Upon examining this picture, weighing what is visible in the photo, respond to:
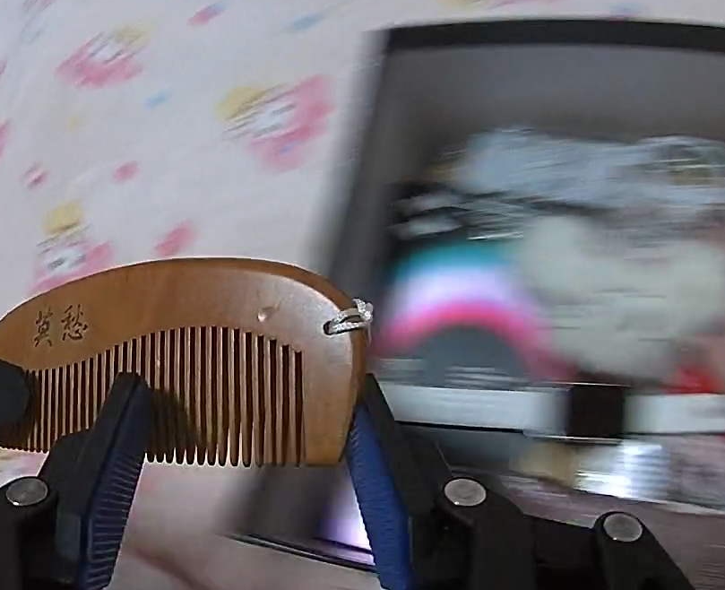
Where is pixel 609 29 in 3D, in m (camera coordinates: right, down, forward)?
(0.123, -0.118, 0.221)

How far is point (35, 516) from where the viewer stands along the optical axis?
6.6 centimetres

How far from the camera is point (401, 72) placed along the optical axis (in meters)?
0.27

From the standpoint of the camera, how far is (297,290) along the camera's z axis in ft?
0.36

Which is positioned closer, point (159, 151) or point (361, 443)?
point (361, 443)

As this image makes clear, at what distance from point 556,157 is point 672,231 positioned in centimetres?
7.2

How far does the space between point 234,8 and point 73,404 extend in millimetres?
453

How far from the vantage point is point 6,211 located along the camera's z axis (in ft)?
1.38

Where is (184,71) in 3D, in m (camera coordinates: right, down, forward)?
(-0.151, -0.196, 0.438)

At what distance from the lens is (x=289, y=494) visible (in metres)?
0.21

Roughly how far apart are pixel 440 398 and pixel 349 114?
0.22 m

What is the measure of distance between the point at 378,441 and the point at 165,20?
52.4 centimetres

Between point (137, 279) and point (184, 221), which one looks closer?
point (137, 279)

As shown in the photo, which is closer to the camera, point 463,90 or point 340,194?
point 340,194

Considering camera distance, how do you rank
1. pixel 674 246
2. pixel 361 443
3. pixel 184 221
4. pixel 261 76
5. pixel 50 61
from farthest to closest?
pixel 50 61 → pixel 261 76 → pixel 184 221 → pixel 674 246 → pixel 361 443

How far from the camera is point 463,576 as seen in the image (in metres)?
0.07

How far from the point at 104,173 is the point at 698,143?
0.42 meters

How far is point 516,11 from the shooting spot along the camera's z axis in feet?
1.19

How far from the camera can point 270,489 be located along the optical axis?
0.638 feet

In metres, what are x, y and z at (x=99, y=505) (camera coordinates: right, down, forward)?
(-0.039, 0.034, 0.074)

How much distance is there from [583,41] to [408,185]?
0.392ft

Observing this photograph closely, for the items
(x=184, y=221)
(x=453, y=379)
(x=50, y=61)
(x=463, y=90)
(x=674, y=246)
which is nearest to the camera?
(x=674, y=246)

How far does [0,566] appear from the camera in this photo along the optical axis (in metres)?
0.05
